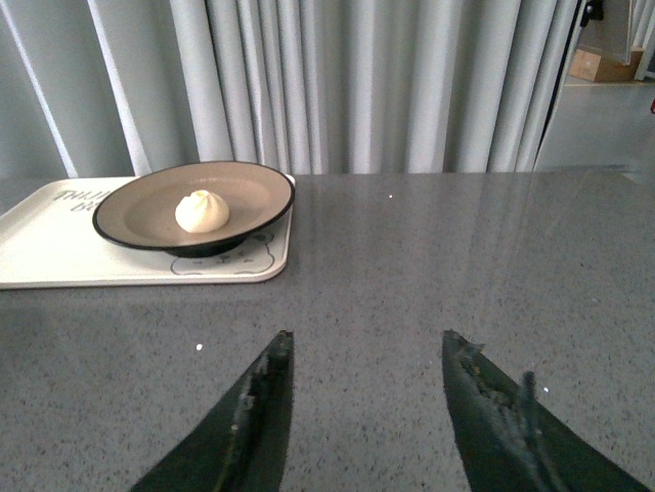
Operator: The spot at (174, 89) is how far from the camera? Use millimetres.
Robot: 627 millimetres
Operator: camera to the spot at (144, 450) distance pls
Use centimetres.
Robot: 26.6 centimetres
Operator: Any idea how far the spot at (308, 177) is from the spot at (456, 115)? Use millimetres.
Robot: 259 millimetres
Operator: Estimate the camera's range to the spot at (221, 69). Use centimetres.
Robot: 58.0 centimetres
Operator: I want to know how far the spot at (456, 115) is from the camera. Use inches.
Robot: 25.7 inches
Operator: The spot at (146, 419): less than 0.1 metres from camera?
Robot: no
